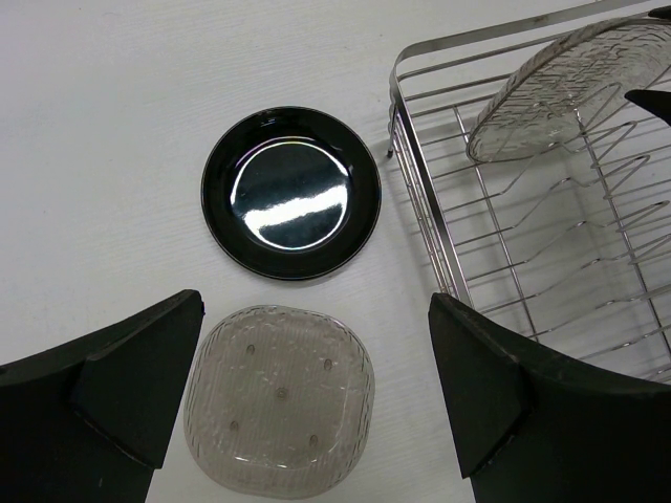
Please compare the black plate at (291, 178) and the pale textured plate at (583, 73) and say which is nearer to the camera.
The pale textured plate.
